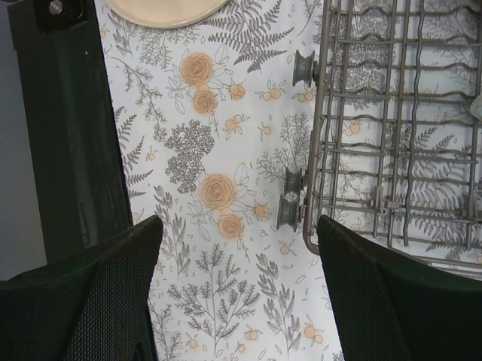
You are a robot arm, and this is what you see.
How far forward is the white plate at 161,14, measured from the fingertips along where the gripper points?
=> ~12.2 inches
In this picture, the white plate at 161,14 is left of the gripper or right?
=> left
